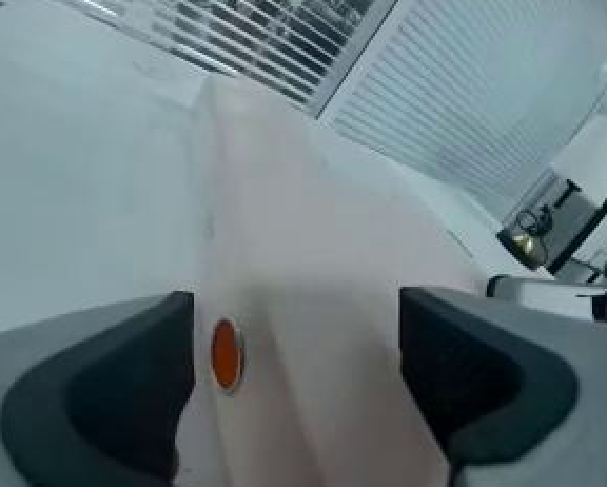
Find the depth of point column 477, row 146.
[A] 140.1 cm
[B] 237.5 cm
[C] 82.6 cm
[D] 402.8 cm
[C]
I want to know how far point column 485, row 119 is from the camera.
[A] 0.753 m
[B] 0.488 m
[A]
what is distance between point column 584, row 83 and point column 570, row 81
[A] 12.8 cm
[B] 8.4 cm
[A]
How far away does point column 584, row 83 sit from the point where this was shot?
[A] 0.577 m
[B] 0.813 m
[B]
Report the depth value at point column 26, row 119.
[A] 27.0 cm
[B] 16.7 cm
[B]
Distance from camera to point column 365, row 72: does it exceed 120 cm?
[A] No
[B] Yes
[A]
